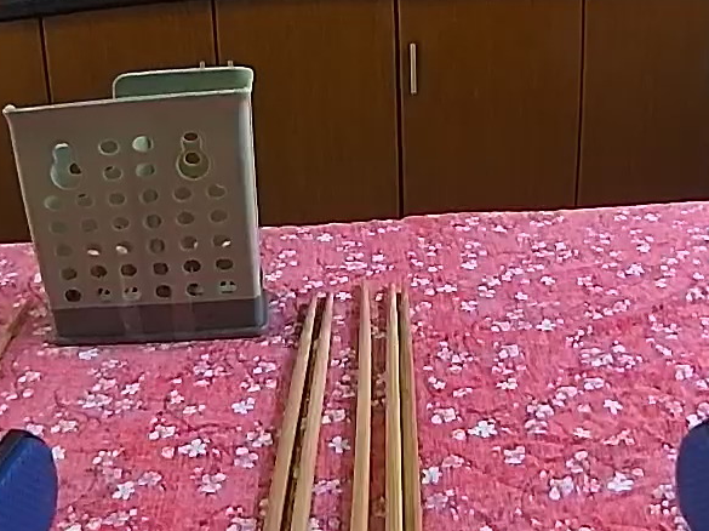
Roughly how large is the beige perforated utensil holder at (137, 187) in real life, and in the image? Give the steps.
Actual size ≈ 15.8 cm
Edges: (127, 74), (143, 341)
Size in the image = sqrt((143 - 127)^2 + (341 - 74)^2) = 267 px
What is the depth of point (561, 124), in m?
1.673
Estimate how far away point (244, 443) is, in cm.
33.4
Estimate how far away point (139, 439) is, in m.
0.332
